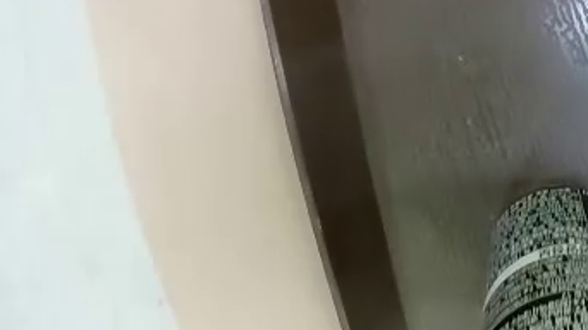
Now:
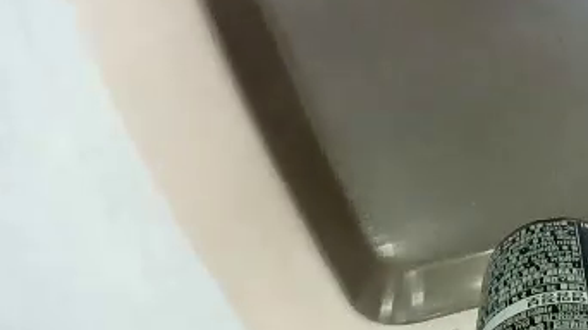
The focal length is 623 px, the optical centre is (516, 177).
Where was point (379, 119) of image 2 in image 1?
out of view
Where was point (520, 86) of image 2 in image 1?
out of view
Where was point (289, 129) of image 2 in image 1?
out of view
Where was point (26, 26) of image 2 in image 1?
[62, 169]
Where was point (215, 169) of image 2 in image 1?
out of view
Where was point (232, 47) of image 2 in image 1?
out of view
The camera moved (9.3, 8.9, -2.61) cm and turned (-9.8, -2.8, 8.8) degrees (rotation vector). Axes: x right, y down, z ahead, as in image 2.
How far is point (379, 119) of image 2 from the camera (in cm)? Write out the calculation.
Match in image 1: out of view, so can't triangulate
Depth ≈ 31.0 cm
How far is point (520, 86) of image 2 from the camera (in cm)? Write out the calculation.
Match in image 1: out of view, so can't triangulate
Depth ≈ 30.6 cm
